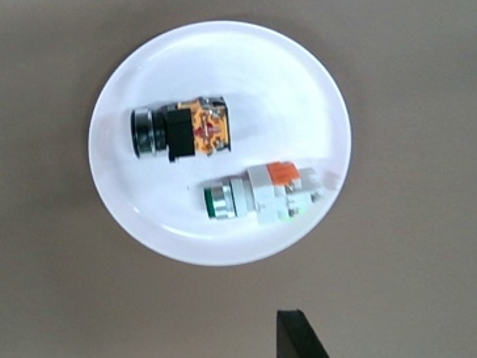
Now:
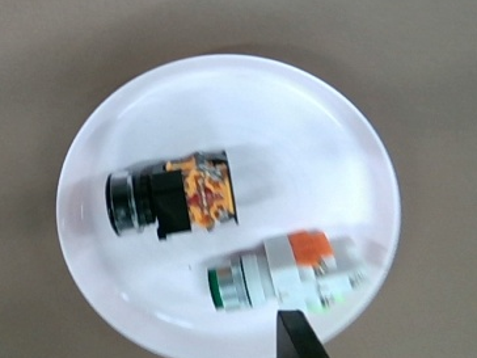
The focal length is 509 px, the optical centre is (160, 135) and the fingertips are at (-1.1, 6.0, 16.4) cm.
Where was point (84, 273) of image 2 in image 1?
[106, 189]
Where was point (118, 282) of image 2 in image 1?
[131, 198]
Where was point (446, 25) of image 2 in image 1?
[397, 9]
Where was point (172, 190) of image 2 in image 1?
[183, 123]
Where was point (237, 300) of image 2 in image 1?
[226, 211]
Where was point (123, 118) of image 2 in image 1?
[145, 67]
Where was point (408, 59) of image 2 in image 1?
[366, 34]
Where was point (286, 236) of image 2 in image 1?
[265, 166]
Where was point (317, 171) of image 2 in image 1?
[292, 116]
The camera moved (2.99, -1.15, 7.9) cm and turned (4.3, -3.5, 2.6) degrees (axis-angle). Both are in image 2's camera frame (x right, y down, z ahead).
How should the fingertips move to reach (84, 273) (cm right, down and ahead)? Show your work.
In image 1: (106, 189)
Lens distortion: small
Corrected for the turn = (106, 189) rotated by (-4.3, 3.5, -2.6) degrees = (140, 229)
Parallax in x = 140 - 84 = 56 px
Pixels from centre = 140 - 160 = -20 px
Depth = (focal length * move right - pixels from centre * move ahead) / parallax = (509 * 2.99 - (-20) * 7.9) / 56 = (1521.91 - (-158)) / 56 = 1679.91 / 56 = 30.0 cm
Right of the camera = (x - centre x) * depth / focal length = (84 - 160) * 30.0 / 509 = -4.5 cm
Down from the camera = (y - centre y) * depth / focal length = (273 - 135) * 30.0 / 509 = 8.1 cm
From the fingertips = (right, down, depth) - fingertips = (-4.5, 8.1, 30.0) - (-1.1, 6.0, 16.4) = (-3.4, 2.1, 13.6) cm
Between the fingers? no
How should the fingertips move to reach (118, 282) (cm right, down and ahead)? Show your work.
In image 1: (131, 198)
Lens distortion: small
Corrected for the turn = (131, 198) rotated by (-4.3, 3.5, -2.6) degrees = (166, 238)
Parallax in x = 166 - 118 = 48 px
Pixels from centre = 166 - 160 = 6 px
Depth = (focal length * move right - pixels from centre * move ahead) / parallax = (509 * 2.99 - 6 * 7.9) / 48 = (1521.91 - 47.4) / 48 = 1474.51 / 48 = 30.7 cm
Right of the camera = (x - centre x) * depth / focal length = (118 - 160) * 30.7 / 509 = -2.5 cm
Down from the camera = (y - centre y) * depth / focal length = (282 - 135) * 30.7 / 509 = 8.9 cm
From the fingertips = (right, down, depth) - fingertips = (-2.5, 8.9, 30.7) - (-1.1, 6.0, 16.4) = (-1.4, 2.9, 14.3) cm
Between the fingers? no
